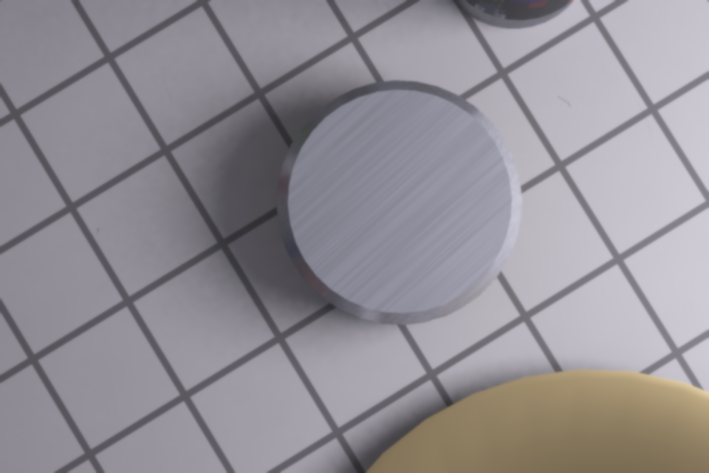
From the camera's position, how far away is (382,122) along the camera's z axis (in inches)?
17.62

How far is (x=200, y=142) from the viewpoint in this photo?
0.482 meters

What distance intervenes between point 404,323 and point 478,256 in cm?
3.4

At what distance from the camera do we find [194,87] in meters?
0.483

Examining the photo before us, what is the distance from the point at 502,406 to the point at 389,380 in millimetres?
43

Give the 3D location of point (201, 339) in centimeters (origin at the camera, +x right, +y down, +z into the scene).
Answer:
(-5.6, 3.8, 47.8)

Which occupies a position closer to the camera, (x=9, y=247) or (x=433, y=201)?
(x=433, y=201)

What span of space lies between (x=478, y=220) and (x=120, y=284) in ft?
0.443

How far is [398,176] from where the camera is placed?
447 mm

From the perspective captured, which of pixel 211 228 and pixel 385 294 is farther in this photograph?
pixel 211 228

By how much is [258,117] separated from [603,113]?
0.422ft

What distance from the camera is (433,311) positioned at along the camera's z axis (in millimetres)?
445

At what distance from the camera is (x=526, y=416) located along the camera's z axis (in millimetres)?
464

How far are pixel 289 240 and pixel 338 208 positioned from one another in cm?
2.0

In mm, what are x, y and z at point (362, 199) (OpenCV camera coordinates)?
(3, -13, 446)

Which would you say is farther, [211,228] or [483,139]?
[211,228]

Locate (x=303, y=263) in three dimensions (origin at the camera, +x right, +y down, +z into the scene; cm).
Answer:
(-1.7, 0.9, 44.6)

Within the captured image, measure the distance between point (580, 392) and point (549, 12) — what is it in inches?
5.37

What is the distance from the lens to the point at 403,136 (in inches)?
17.61

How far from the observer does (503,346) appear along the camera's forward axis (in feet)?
1.571

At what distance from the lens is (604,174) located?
48.3 centimetres
